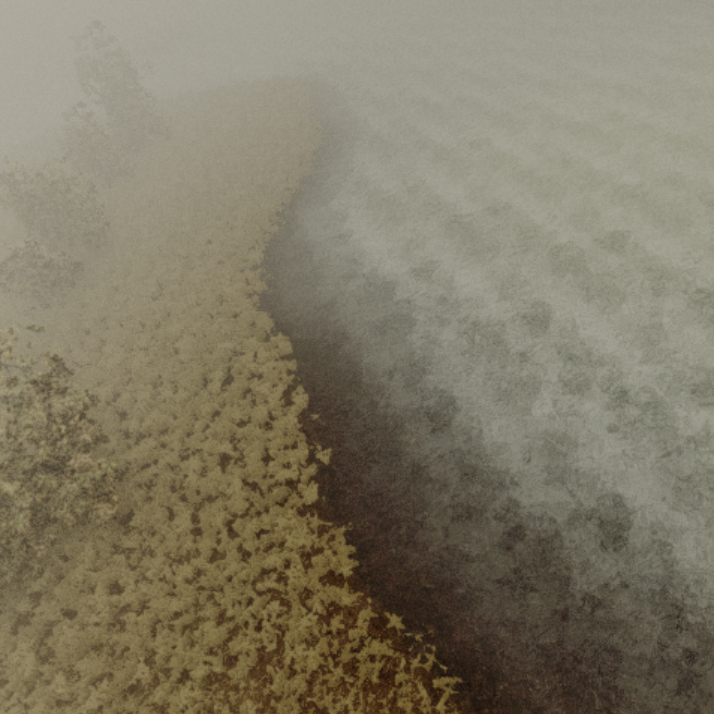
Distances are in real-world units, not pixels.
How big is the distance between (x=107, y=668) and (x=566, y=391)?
1347 centimetres

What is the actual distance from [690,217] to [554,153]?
808cm

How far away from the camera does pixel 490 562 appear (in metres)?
11.0

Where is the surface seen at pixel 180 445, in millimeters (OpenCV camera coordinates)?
(-5525, 2763, 15149)

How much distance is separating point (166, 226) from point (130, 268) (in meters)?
3.48

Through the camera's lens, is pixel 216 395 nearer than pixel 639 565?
No

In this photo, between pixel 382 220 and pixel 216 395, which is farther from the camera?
pixel 382 220

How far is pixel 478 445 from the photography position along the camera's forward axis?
1322 centimetres

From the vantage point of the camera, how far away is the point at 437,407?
14.4m

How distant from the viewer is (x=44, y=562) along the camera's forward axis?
1301 centimetres

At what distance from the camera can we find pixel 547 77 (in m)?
31.1

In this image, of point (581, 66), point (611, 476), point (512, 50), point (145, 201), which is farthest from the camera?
point (512, 50)

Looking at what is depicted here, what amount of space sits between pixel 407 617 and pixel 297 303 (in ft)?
40.4

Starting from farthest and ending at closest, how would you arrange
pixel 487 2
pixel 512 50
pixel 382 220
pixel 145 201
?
pixel 487 2 > pixel 512 50 > pixel 145 201 > pixel 382 220

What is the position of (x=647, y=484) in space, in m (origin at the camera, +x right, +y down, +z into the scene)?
(7.07, 3.09, 11.55)

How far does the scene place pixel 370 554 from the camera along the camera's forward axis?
461 inches

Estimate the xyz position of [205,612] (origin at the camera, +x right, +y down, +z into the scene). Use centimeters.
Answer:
(-356, 603, 1143)

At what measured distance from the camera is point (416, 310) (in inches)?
694

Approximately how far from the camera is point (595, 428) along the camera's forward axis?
1287 centimetres

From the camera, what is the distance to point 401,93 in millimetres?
34018
